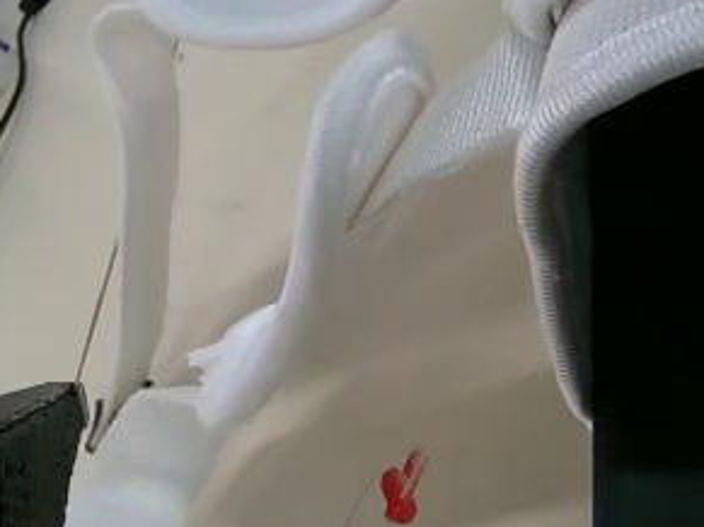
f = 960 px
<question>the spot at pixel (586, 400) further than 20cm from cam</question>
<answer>no</answer>
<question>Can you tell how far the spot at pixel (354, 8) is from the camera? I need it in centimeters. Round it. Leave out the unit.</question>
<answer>15</answer>
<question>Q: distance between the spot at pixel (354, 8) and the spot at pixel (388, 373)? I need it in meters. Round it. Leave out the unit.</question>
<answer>0.07</answer>
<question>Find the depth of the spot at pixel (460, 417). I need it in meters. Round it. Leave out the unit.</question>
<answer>0.16</answer>
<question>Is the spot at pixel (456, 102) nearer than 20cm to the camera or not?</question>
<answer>yes</answer>
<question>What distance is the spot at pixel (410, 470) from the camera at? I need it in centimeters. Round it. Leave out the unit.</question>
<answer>16</answer>
